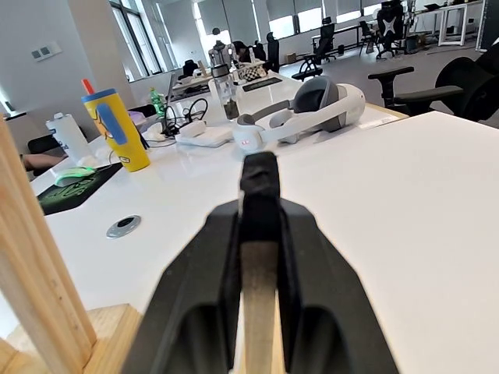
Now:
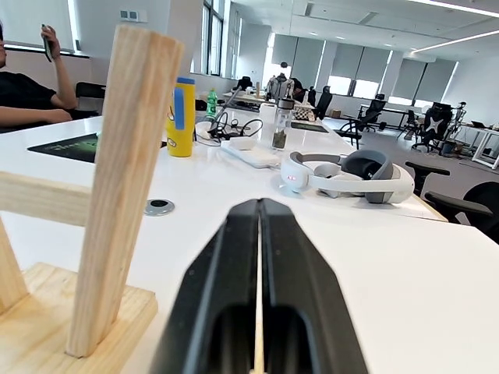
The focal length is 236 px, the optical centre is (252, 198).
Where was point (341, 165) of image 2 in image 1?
[293, 108]
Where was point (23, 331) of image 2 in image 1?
out of view
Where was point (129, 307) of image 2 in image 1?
[109, 326]
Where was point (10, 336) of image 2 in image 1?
out of view
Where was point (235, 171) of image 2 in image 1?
[195, 158]
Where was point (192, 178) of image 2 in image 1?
[154, 184]
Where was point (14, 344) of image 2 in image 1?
out of view
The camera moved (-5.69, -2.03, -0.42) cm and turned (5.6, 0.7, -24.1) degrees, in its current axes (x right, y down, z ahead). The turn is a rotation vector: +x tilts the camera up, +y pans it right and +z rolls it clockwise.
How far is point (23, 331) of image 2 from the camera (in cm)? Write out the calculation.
In image 1: out of view, so can't triangulate
Depth ~ 15.6 cm
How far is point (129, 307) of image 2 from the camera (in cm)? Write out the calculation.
In image 1: (109, 326)
Lens distortion: small
Without the rotation = (109, 326) rotated by (-5.6, -0.7, 24.1) degrees = (51, 282)
Disparity in x = 51 - 129 = -78 px
Pixels from centre = 51 - 252 = -201 px
Depth = (focal length * move right - pixels from centre * move ahead) / disparity = (236 * (-5.69) - (-201) * (-0.42)) / (-78) = (-1342.84 - 84.42) / (-78) = -1427.26 / (-78) = 18.3 cm
